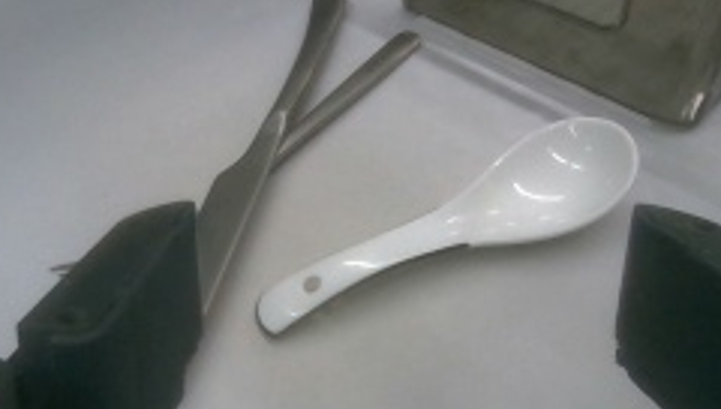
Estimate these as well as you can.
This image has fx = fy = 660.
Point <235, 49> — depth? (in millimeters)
It's about 316 mm away.
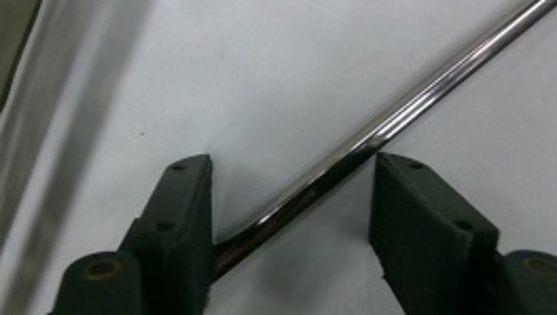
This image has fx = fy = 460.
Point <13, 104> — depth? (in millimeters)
It's about 105 mm away.
